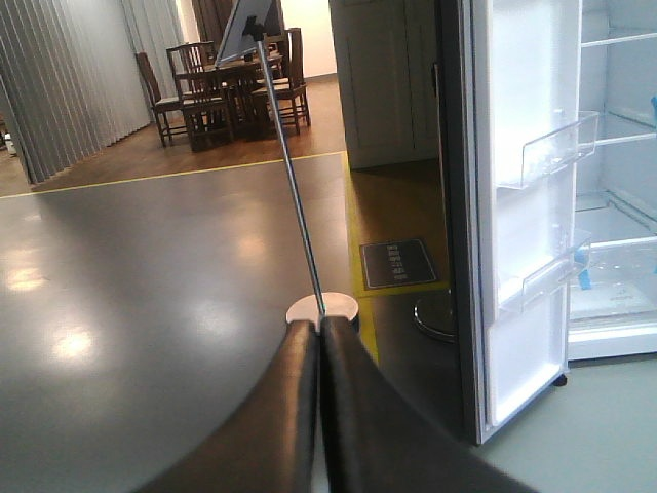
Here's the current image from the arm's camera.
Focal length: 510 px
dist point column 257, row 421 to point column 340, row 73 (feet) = 12.0
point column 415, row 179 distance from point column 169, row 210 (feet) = 5.4
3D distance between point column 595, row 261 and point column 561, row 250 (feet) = 0.9
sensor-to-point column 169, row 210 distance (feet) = 11.3
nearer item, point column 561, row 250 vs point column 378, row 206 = point column 561, row 250
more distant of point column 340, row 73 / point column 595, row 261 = point column 340, row 73
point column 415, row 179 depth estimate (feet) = 10.9
